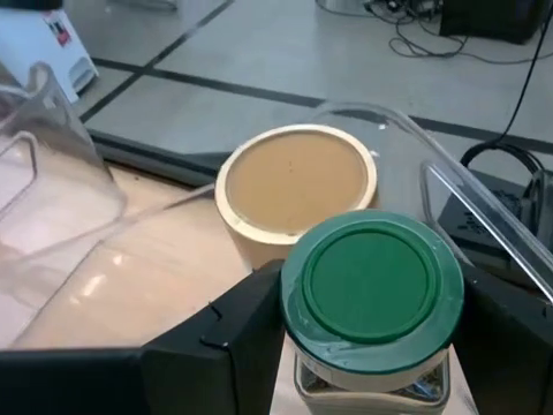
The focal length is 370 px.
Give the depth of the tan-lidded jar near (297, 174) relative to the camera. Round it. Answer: 13 cm
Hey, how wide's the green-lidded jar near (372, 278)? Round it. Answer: 4 cm
